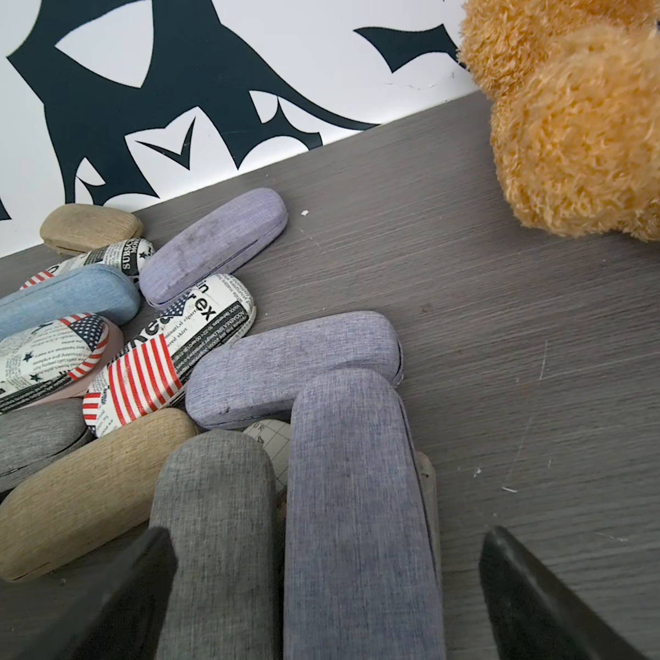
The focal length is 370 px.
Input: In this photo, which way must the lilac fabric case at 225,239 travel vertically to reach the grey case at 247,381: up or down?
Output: down
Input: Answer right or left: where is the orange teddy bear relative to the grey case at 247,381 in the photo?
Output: right
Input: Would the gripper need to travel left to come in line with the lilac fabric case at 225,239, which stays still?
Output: yes
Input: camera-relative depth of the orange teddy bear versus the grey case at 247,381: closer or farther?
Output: closer
